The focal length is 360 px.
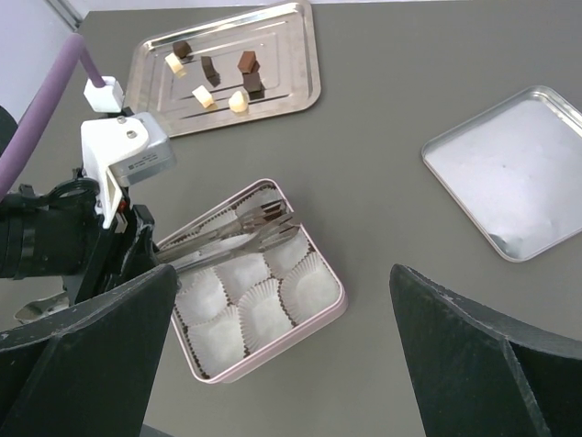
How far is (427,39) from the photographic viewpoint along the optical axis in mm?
554

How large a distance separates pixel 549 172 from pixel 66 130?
771 millimetres

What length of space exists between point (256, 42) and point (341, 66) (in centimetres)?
17.4

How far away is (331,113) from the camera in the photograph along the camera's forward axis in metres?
0.54

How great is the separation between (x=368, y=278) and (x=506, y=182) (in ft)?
0.68

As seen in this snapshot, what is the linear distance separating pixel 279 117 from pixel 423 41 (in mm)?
252

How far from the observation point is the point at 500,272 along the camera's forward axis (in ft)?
1.29

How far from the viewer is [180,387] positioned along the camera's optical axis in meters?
0.42

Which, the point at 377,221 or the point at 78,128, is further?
the point at 78,128

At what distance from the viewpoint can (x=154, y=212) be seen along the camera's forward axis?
0.54m

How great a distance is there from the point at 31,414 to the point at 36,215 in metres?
0.21

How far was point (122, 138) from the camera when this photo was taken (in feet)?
0.74

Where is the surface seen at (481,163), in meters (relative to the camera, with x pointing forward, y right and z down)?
(0.453, 0.241, -0.069)

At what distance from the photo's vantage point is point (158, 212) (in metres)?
0.54

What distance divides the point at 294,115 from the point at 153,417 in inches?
17.60

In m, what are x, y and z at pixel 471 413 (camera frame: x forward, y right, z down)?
(0.083, 0.042, 0.046)

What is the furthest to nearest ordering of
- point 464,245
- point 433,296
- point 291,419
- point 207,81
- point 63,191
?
point 207,81, point 464,245, point 291,419, point 63,191, point 433,296

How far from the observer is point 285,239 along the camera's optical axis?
0.43m

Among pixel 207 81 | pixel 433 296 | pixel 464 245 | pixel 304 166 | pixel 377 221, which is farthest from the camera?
pixel 207 81

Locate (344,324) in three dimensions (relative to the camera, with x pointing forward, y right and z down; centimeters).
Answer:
(40.9, 6.1, 12.1)

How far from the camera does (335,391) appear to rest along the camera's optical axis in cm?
38.3

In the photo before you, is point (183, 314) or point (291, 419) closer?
point (291, 419)

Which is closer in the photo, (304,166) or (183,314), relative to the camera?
(183,314)
